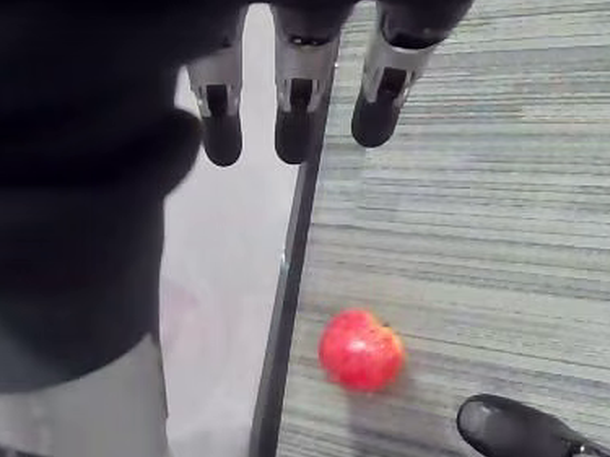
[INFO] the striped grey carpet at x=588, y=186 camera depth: 64.2 centimetres
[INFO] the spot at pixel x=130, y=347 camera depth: 6.9 centimetres
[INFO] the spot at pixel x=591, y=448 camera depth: 53.1 centimetres
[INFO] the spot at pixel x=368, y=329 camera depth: 60.2 centimetres
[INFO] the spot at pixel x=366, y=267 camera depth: 69.5 centimetres
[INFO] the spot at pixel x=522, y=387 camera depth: 58.4 centimetres
